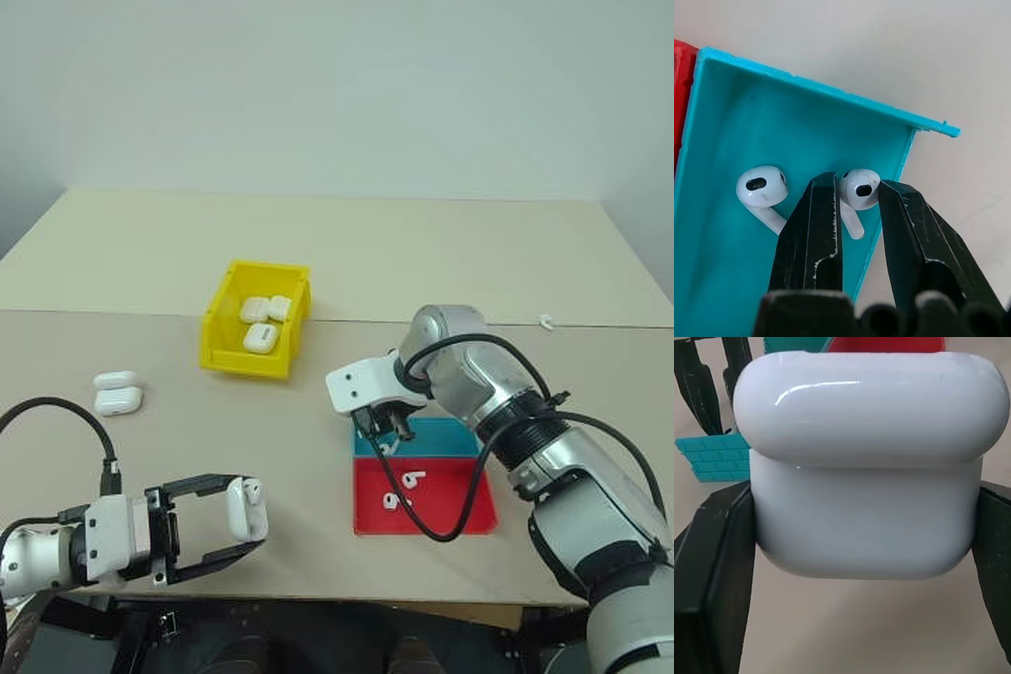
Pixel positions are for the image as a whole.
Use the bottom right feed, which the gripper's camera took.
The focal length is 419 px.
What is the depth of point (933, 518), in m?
0.085
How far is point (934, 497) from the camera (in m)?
0.084
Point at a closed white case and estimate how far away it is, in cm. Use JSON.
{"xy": [868, 476], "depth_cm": 8.4}
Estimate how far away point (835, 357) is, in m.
0.075
